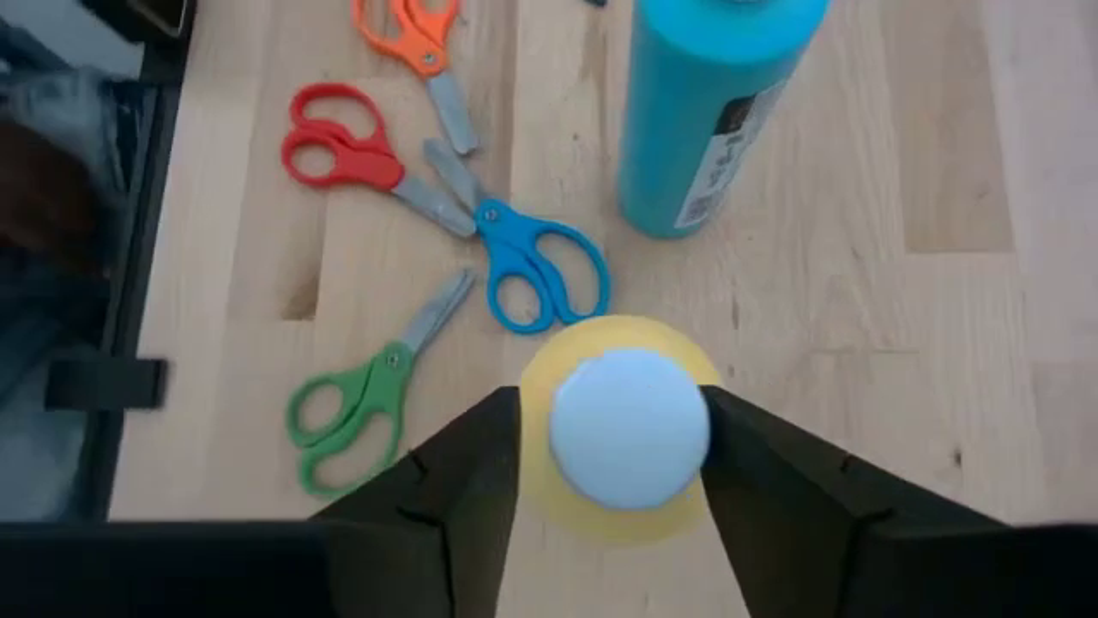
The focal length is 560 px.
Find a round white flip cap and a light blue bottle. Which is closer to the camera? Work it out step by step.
Round white flip cap: pixel (630, 414), depth ~ 9.8 cm
Light blue bottle: pixel (717, 48), depth ~ 13.5 cm
Depths: 9.8 < 13.5
Answer: round white flip cap
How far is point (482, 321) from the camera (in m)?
0.264
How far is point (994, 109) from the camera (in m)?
0.263
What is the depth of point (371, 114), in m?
0.290
